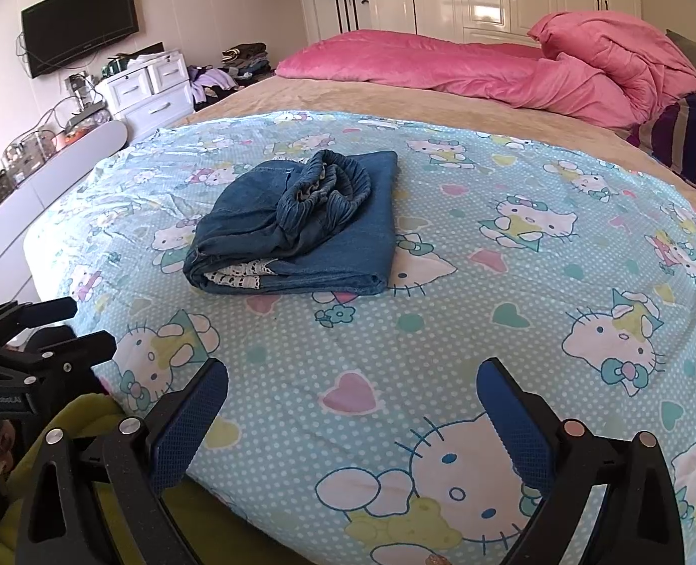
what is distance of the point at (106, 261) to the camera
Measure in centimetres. I'd estimate 32.9cm.
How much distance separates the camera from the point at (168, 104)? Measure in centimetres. Estimated at 138.0cm.
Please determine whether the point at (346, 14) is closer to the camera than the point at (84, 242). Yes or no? No
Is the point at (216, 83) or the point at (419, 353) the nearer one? It looks like the point at (419, 353) is nearer.
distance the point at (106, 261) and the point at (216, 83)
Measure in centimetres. 182.0cm or so.
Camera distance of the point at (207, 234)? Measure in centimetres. The camera is 24.2cm from the point at (207, 234).
